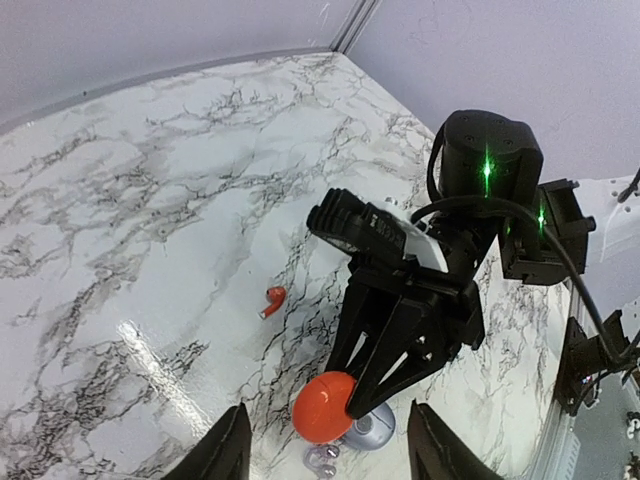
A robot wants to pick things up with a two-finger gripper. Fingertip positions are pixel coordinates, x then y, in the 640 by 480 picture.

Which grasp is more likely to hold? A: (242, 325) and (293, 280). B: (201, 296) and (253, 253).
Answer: A

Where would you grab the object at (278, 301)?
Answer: [[253, 279], [299, 314]]

